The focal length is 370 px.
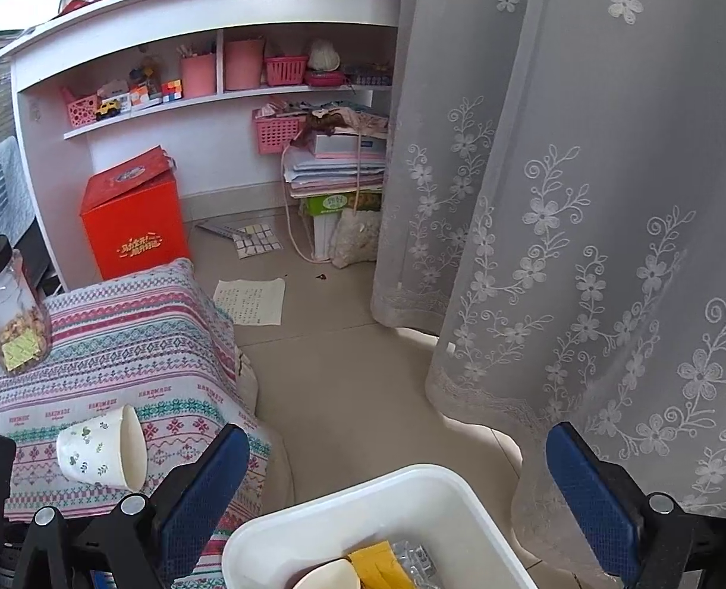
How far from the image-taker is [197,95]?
0.829 metres

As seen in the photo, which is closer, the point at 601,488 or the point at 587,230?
the point at 601,488

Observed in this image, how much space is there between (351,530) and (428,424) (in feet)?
1.088

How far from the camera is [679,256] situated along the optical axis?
241 millimetres

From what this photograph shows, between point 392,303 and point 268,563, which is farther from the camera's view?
point 392,303

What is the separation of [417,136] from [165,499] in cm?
58.1

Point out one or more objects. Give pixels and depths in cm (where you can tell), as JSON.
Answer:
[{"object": "red box", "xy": [132, 218], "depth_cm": 74.6}, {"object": "lace curtain", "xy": [638, 236]}, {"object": "white bin", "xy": [495, 539], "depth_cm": 23.7}]

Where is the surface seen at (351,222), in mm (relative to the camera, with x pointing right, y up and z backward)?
(-29, 175, -877)

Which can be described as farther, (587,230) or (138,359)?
(138,359)

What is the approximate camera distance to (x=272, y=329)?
0.797m

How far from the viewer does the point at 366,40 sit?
85.9 cm

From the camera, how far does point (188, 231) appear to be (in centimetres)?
112.2

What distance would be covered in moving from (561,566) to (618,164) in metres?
0.557

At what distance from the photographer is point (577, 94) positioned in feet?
0.879

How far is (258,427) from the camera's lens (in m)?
0.442

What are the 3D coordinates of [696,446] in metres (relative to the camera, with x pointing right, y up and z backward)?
(0.262, -0.115, -0.179)

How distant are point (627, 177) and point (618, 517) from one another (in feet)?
1.125

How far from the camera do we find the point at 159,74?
799 millimetres
